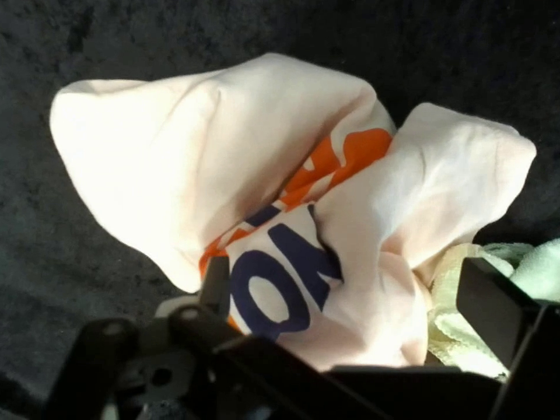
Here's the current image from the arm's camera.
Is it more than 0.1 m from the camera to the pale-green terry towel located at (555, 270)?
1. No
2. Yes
2
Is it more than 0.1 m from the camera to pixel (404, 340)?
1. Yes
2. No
1
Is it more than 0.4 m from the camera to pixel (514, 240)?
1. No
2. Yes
1
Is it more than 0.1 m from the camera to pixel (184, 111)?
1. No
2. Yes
2
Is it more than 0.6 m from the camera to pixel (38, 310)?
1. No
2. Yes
1
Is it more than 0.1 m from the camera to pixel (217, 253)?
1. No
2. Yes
2
